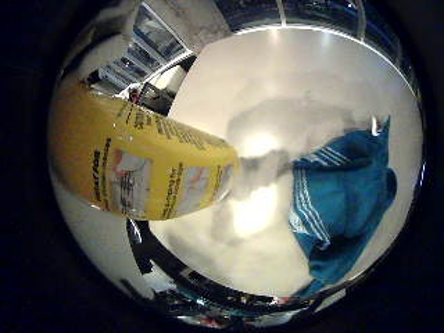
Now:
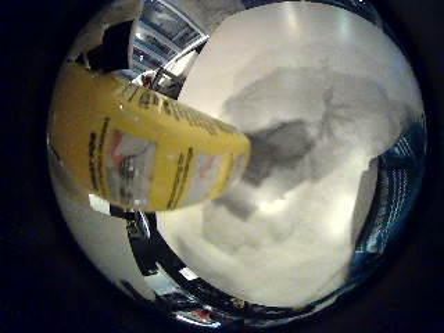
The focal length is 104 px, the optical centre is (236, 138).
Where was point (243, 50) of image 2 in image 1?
[214, 89]
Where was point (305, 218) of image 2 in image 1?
[246, 198]
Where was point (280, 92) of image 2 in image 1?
[232, 125]
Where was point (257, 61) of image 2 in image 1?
[222, 101]
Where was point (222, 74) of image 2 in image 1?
[200, 107]
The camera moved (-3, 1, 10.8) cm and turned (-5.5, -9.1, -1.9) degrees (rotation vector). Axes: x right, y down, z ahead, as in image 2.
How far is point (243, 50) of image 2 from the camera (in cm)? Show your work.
In image 1: (214, 89)
Lens distortion: too large to triangulate
Depth by eye ≈ 18.7 cm
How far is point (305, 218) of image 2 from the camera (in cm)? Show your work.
In image 1: (246, 198)
Lens distortion: too large to triangulate
Depth by eye ≈ 8.2 cm
